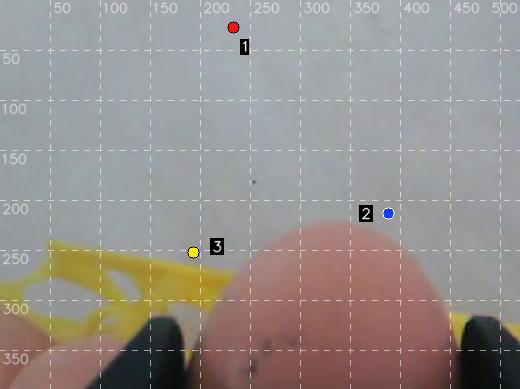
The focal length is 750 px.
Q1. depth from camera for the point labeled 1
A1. The estimated depth of the point labeled 1 from the camera is 12.8 inches.

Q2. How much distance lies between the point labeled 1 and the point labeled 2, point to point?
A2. In the real scene, the point labeled 1 and the point labeled 2 are separated by 5.0 inches, point to point.

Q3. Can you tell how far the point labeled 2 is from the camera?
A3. From where the picture was taken, the point labeled 2 is about 9.4 inches away.

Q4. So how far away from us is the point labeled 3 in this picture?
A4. The distance between the lens and the point labeled 3 is 10.4 inches.

